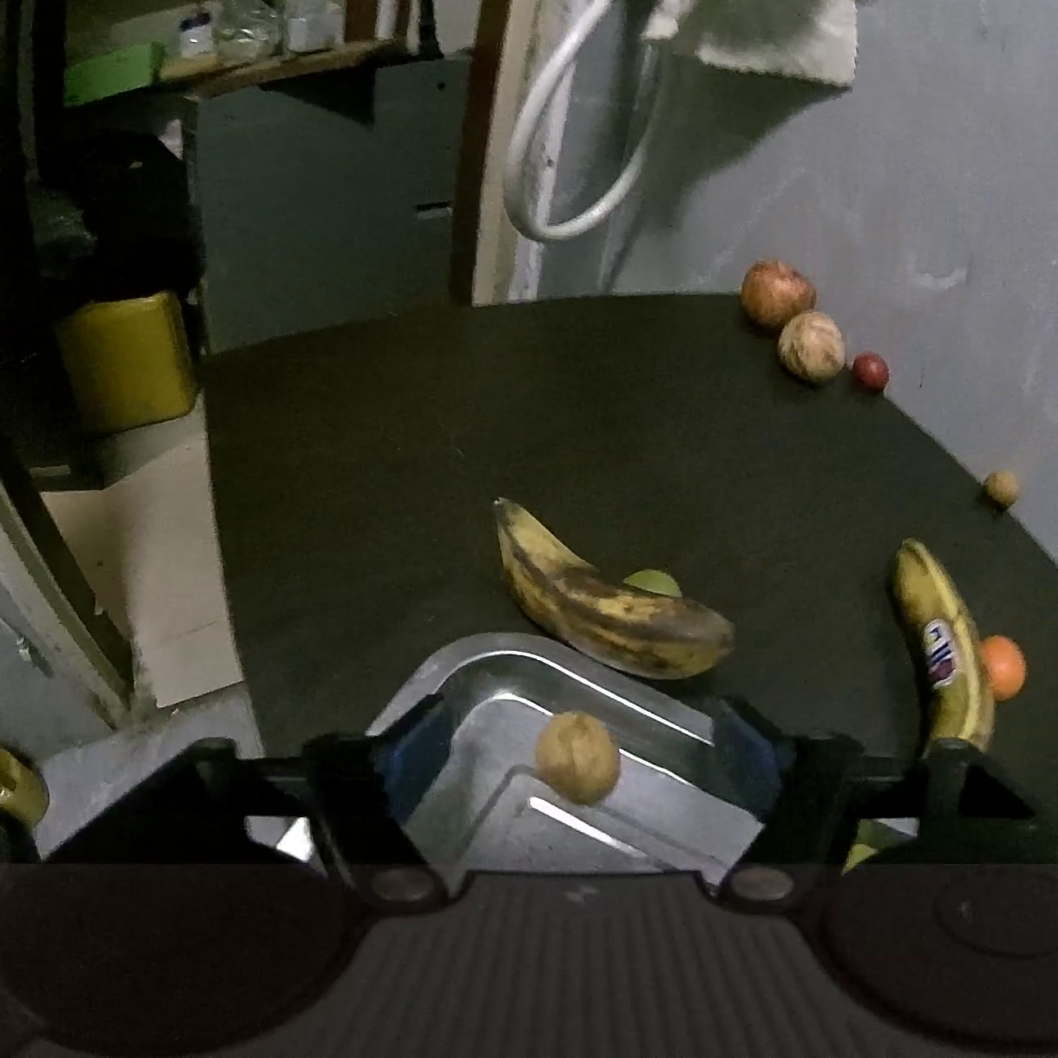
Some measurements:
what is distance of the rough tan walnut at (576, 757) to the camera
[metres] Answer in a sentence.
From where the picture was taken, the rough tan walnut at (576, 757) is about 0.184 metres away.
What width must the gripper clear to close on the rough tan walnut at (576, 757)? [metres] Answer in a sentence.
The rough tan walnut at (576, 757) measures 0.029 metres across.
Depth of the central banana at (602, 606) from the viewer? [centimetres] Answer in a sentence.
From the lens, the central banana at (602, 606) is about 20.7 centimetres away.
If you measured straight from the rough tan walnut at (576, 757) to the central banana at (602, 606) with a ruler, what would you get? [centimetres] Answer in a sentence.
The distance from the rough tan walnut at (576, 757) to the central banana at (602, 606) is 5.2 centimetres.
